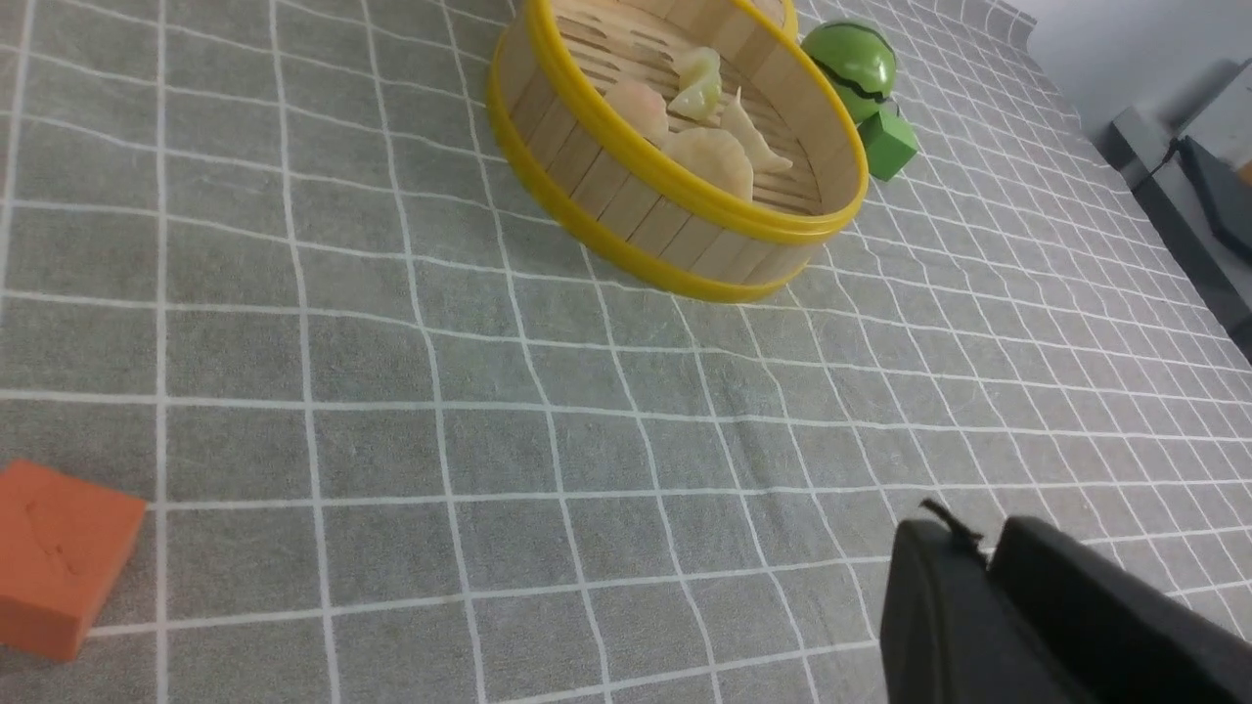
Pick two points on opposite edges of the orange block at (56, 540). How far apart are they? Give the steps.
Real span ≈ 4.8 cm
Edges: (20, 648), (77, 479)
Span in the image = sqrt((77 - 20)^2 + (648 - 479)^2) = 178 px
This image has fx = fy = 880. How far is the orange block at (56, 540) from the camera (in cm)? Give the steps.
Depth = focal length * real span / span in the image = 880 * 4.8 / 178 = 23.7 cm
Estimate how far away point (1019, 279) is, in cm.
75.6
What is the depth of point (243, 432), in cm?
31.0
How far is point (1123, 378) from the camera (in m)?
0.750
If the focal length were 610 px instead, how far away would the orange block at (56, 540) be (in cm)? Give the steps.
Depth = focal length * real span / span in the image = 610 * 4.8 / 178 = 16.4 cm
